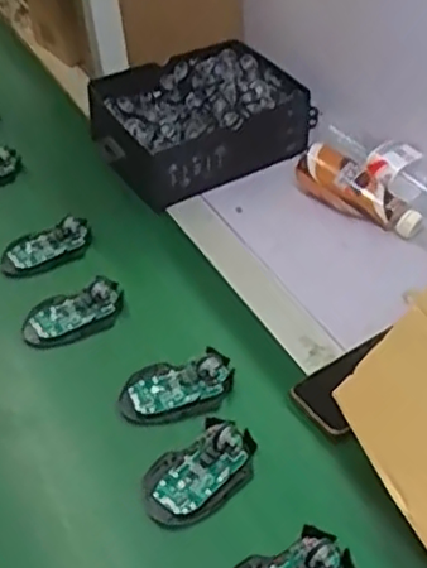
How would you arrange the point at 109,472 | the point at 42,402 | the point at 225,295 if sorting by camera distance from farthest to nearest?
the point at 225,295
the point at 42,402
the point at 109,472

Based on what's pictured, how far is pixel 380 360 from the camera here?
590 mm

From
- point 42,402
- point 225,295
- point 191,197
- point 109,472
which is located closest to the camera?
point 109,472

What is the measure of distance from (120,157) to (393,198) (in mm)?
329

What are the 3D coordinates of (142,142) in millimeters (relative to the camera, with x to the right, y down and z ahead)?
(-88, -174, 985)

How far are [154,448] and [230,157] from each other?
1.371ft

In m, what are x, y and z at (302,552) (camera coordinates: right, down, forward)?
(0.073, 0.218, 0.628)

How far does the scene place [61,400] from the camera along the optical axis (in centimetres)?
78.6

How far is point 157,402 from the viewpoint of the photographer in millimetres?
762

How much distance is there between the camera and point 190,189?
0.981 metres

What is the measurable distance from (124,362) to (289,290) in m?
0.203

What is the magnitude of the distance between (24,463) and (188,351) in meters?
0.196

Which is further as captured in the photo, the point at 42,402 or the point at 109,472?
the point at 42,402

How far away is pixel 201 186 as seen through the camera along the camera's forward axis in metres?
0.990

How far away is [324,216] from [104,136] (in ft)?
0.985

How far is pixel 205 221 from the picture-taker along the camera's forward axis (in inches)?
38.01

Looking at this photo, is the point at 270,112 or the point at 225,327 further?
the point at 270,112

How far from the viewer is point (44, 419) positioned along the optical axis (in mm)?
772

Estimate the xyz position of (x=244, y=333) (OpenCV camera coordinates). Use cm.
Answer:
(3.2, 5.2, 82.1)

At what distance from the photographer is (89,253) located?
950mm

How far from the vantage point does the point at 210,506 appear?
26.53 inches

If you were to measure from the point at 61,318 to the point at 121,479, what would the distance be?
22.1 centimetres

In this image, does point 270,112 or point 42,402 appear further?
point 270,112
